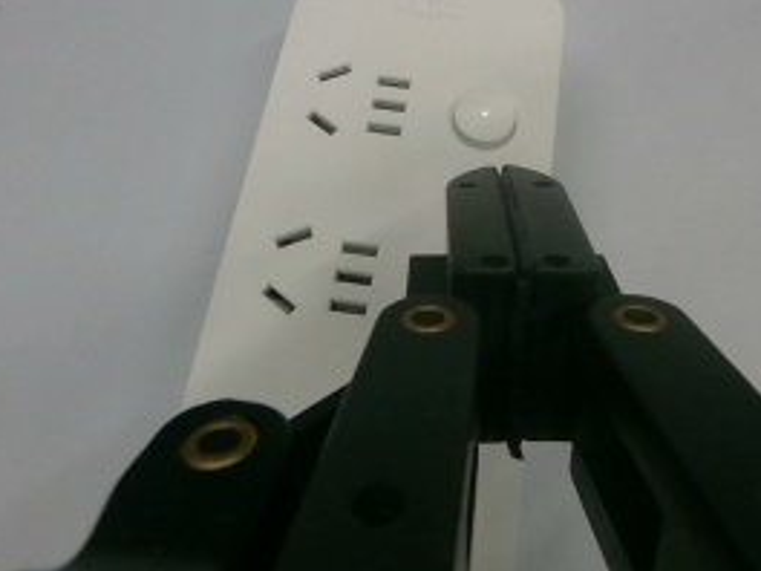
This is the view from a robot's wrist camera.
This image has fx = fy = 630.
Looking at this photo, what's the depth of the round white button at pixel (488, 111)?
5.9 in

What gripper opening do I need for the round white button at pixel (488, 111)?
0.6 in

